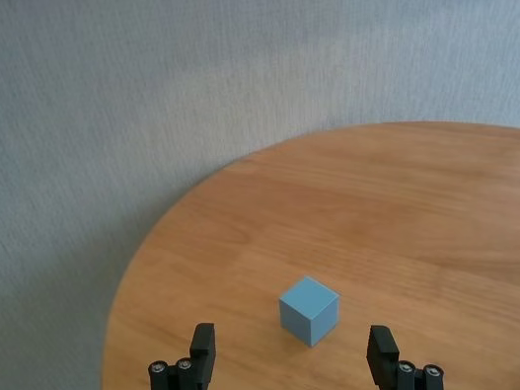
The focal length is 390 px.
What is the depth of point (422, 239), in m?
0.352
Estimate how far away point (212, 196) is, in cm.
43.7
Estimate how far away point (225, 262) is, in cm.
35.0
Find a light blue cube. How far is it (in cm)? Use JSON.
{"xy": [308, 305], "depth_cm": 26.2}
